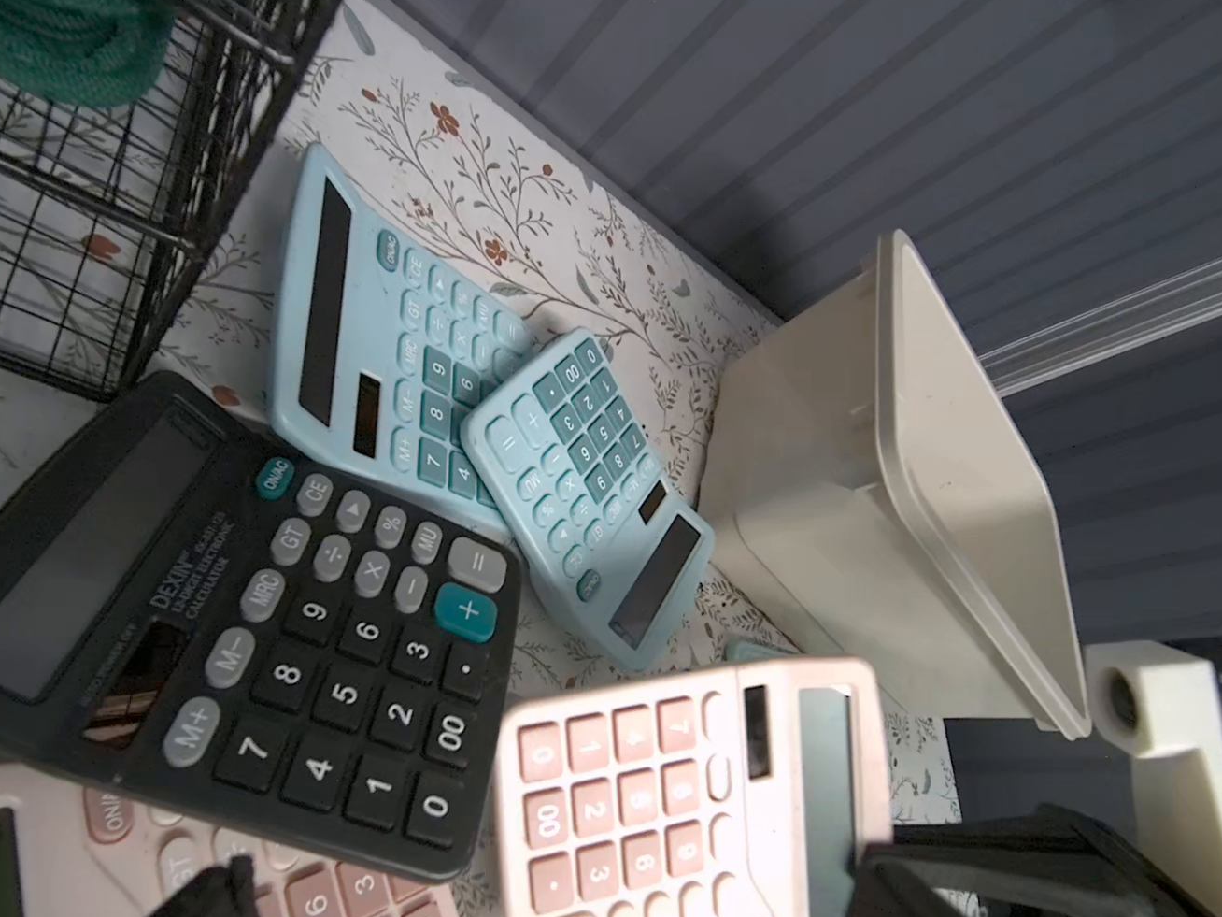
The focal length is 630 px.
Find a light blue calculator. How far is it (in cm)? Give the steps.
Location: (616, 545)
Endpoints: (511, 376), (670, 636)
Size in the image = sqrt((670 - 511)^2 + (636 - 376)^2) = 305 px
Real size ≈ 14.7 cm
Depth = focal length * real size / size in the image = 630 * 14.7 / 305 = 30.4 cm
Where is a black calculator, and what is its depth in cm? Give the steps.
Location: (218, 630)
Endpoints: (157, 805), (307, 461)
Size in the image = sqrt((307 - 157)^2 + (805 - 461)^2) = 375 px
Real size ≈ 10.5 cm
Depth = focal length * real size / size in the image = 630 * 10.5 / 375 = 17.6 cm
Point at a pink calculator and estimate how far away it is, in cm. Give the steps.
Location: (690, 798)
Endpoints: (500, 883), (889, 817)
Size in the image = sqrt((889 - 500)^2 + (883 - 817)^2) = 395 px
Real size ≈ 13.9 cm
Depth = focal length * real size / size in the image = 630 * 13.9 / 395 = 22.2 cm
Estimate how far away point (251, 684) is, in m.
0.18
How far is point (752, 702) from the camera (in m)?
0.22
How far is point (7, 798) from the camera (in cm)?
14.4
